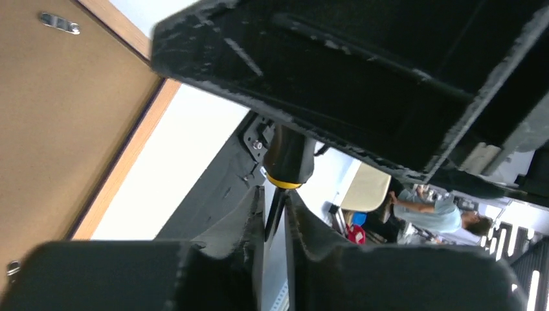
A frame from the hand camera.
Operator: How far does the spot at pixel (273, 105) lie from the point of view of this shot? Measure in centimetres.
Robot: 7.8 centimetres.
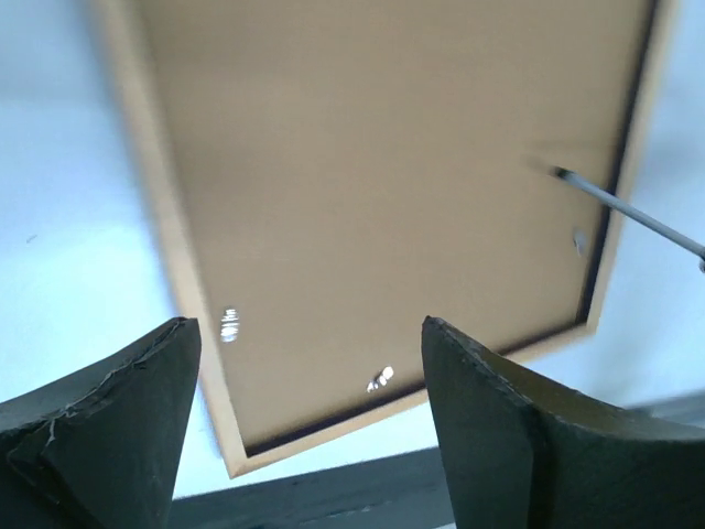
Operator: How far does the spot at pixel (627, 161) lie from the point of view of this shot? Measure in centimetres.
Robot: 37.2 centimetres.
